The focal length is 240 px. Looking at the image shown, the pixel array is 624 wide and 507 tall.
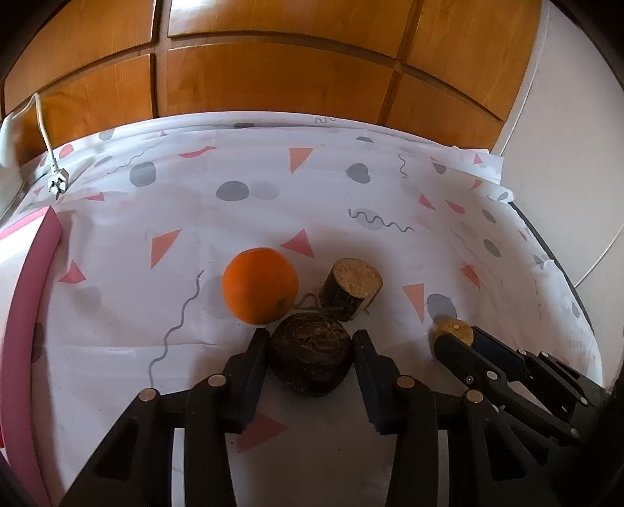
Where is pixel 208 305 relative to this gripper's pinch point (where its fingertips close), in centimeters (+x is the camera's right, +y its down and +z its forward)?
(-5.9, -1.5, 0.1)

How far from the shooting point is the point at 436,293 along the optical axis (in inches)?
6.71

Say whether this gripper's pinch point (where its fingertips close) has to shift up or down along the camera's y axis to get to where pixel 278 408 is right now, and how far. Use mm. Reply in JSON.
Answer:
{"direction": "down", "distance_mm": 32}

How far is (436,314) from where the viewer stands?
15.7 cm

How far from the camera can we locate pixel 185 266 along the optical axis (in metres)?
0.145

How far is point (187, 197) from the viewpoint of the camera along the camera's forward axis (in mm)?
187

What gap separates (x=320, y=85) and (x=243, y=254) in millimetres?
344

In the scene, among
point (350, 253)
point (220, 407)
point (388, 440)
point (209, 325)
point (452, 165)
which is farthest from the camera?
point (452, 165)

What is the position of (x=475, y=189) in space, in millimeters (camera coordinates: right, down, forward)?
(286, -140, 321)

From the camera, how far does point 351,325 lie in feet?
0.465

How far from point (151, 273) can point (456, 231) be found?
11.85 inches

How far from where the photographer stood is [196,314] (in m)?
0.126

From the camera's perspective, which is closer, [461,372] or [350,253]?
[461,372]

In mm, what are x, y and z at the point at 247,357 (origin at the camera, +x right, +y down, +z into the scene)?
(-26, 36, 93)

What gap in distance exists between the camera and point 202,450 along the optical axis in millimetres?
46

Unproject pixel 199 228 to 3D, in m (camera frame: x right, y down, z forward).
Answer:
(-0.084, -0.033, 0.169)

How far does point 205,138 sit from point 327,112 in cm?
20.6

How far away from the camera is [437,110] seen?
1.159 feet

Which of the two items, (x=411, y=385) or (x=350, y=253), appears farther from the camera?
(x=350, y=253)

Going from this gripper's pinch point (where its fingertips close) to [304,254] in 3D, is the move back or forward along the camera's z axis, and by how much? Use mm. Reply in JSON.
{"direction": "forward", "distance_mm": 43}

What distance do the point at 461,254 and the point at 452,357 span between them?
0.143 metres

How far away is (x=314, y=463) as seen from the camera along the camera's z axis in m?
0.087

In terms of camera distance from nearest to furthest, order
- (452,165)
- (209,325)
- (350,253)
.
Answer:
(209,325) < (350,253) < (452,165)

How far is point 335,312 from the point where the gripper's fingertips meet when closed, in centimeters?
2.2

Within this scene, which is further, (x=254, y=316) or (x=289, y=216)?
(x=289, y=216)

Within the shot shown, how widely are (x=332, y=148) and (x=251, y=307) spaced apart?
0.681 ft

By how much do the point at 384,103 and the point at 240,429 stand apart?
47.3 centimetres
